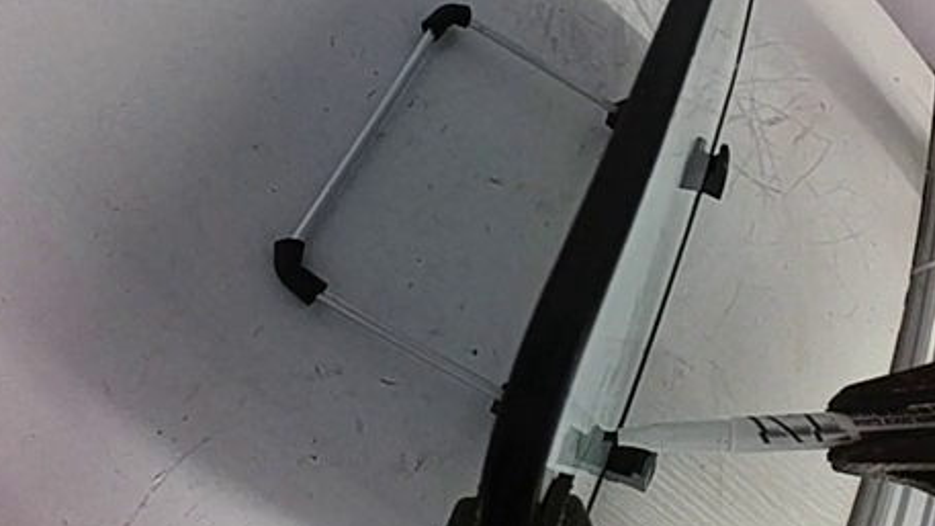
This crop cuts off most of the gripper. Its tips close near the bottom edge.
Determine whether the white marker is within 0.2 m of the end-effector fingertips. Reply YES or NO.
YES

